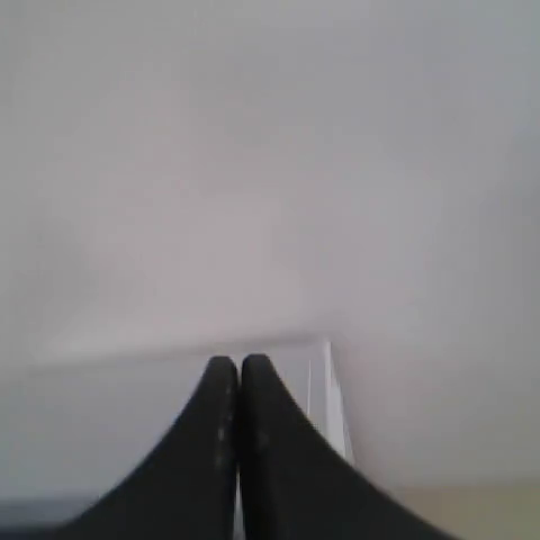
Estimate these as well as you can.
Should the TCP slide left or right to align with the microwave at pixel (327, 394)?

right

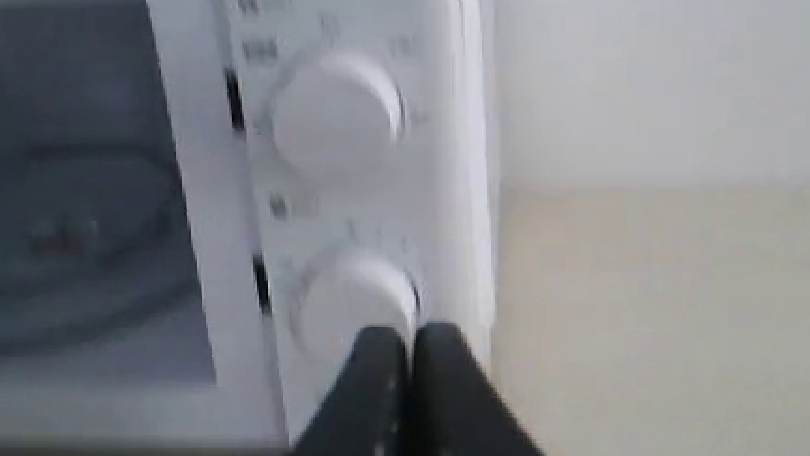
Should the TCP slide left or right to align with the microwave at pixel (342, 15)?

left

